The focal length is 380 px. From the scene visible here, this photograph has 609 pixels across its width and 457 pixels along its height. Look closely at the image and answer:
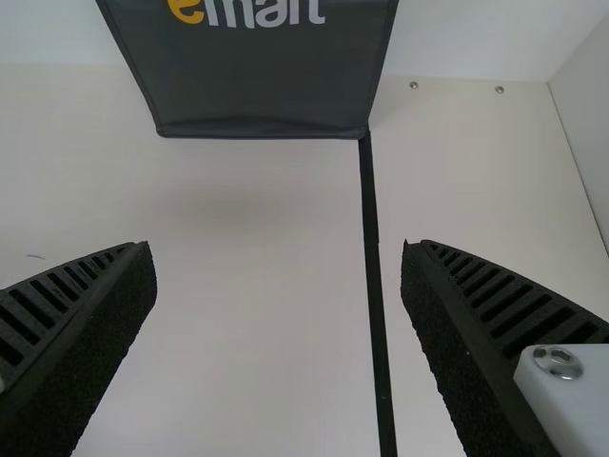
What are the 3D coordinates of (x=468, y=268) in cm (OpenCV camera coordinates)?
(4.2, 1.0, 9.5)

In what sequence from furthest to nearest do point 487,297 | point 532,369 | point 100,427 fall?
point 100,427, point 487,297, point 532,369

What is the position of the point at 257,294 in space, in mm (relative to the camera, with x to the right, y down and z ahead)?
(-56, 78, 438)

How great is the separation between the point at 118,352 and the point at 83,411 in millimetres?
17

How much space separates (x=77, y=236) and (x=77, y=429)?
452mm

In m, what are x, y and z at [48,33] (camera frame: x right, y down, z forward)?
(-0.368, -0.278, 0.530)

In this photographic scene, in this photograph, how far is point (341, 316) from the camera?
432mm

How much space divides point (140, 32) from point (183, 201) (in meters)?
0.20

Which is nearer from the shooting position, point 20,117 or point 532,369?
point 532,369

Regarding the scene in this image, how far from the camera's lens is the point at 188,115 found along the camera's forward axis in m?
0.49

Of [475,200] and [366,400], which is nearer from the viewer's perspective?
[366,400]

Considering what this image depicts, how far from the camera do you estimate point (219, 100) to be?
0.46 metres

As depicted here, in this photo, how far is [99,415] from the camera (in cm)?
37.7

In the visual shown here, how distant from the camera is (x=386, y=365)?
412 millimetres

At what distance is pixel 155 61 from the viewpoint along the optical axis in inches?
16.22

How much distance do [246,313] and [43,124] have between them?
15.95 inches

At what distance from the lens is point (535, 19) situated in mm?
512

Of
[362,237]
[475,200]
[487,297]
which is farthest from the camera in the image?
[475,200]

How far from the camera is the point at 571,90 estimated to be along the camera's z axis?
55.8 centimetres

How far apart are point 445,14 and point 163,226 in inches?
18.58

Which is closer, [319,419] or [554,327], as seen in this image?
[554,327]

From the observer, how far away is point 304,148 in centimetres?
52.9

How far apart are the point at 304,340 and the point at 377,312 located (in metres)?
0.09
